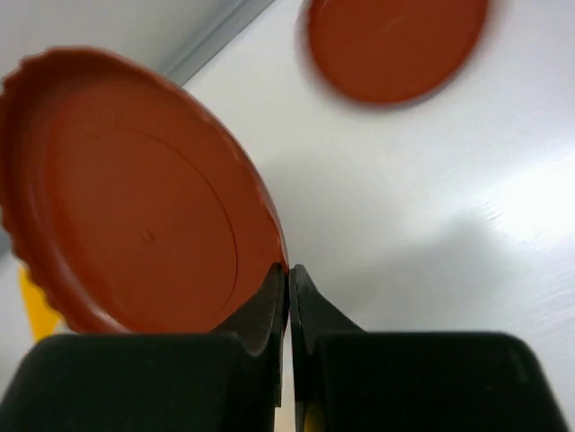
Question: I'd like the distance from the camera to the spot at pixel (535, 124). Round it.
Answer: Depth: 11 inches.

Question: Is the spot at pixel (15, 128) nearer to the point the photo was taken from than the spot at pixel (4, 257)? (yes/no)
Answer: yes

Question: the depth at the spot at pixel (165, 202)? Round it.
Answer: The spot at pixel (165, 202) sits about 7 inches away.

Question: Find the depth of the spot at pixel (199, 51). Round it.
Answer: About 17 inches from the camera.

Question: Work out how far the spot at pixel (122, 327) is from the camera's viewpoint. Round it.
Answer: Estimated at 8 inches.

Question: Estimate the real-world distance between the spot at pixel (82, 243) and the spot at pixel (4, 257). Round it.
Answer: 23 inches

